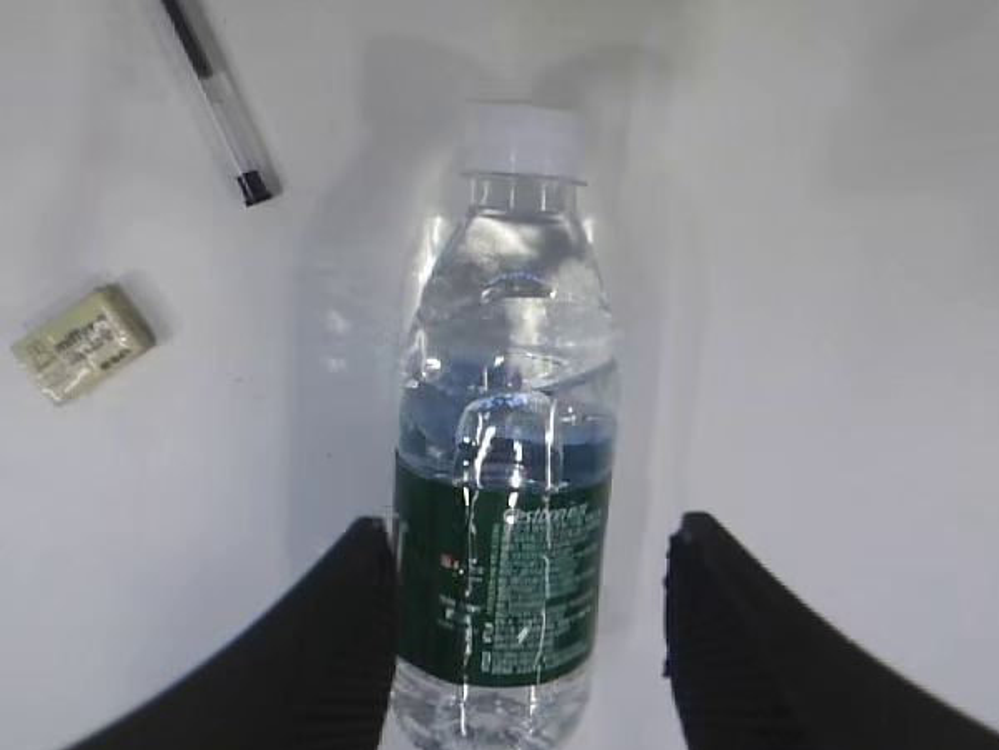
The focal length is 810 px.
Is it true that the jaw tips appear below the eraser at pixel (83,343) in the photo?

yes

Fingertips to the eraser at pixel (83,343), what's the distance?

18cm

